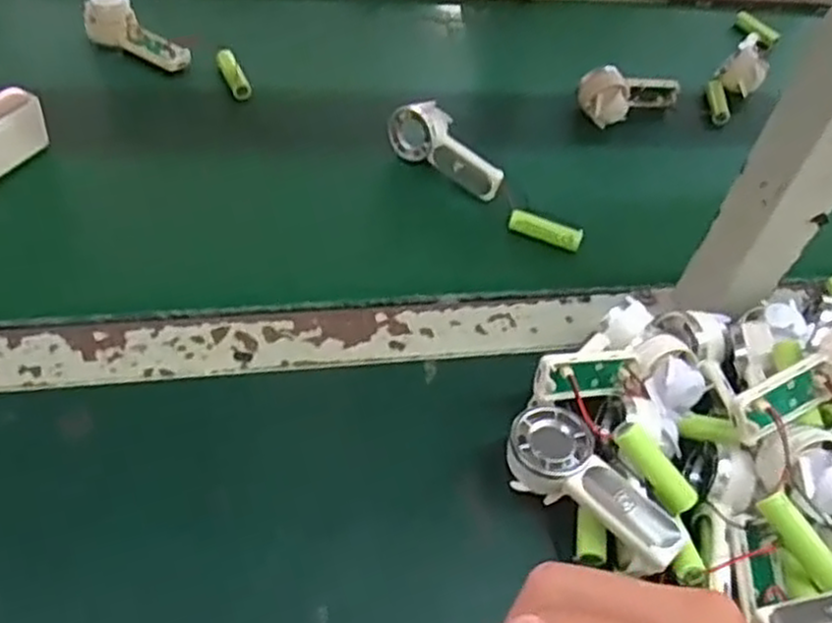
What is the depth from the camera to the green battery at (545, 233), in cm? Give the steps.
Opposite edges: (508, 219), (581, 243)
Actual size across the view ≈ 5.3 cm
Size in pixels = √((581 − 508)² + (243 − 219)²) = 77 px
Focal length ≈ 770 px
Distance = focal length × actual size / size in pixels = 770 × 5.3 / 77 = 53.0 cm
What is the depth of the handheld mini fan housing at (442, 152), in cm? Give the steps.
Opposite edges: (396, 107), (490, 201)
Actual size across the view ≈ 9.6 cm
Size in pixels = √((490 − 396)² + (201 − 107)²) = 133 px
Distance = focal length × actual size / size in pixels = 770 × 9.6 / 133 = 55.6 cm
